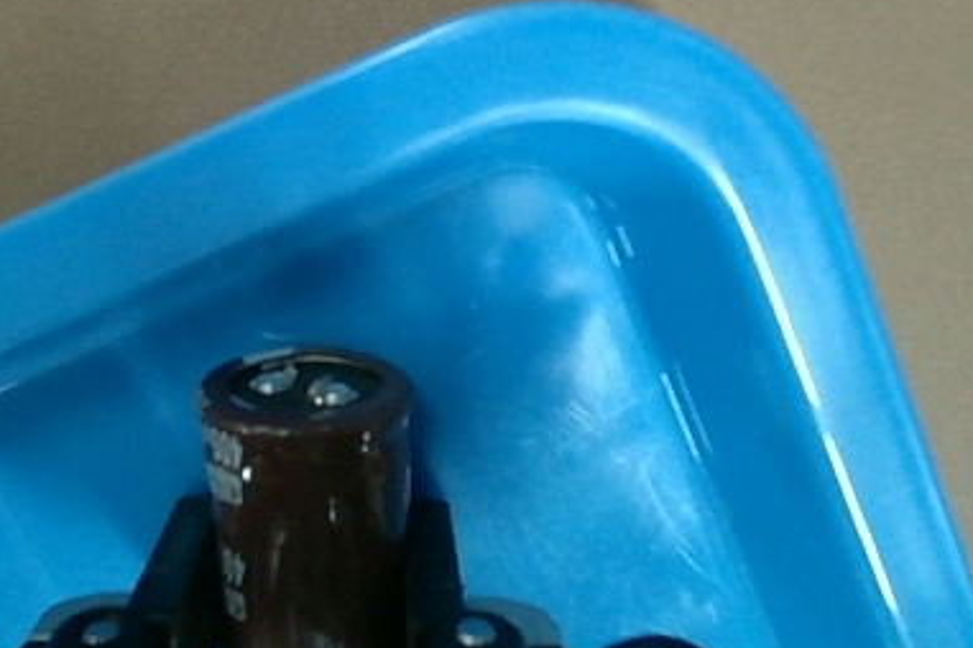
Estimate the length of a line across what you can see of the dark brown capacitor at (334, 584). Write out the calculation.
Real size: about 2.4 cm
Opposite edges: (223, 584), (402, 584)
Apparent size = 402 - 223 = 179 px
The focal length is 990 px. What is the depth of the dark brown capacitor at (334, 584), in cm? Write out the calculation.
Distance = focal length * real size / apparent size = 990 * 2.4 / 179 = 13.3 cm
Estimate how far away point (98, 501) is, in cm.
15.6
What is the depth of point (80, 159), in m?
0.147
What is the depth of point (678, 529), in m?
0.157
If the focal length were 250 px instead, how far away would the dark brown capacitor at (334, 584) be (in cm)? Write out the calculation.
Distance = focal length * real size / apparent size = 250 * 2.4 / 179 = 3.4 cm
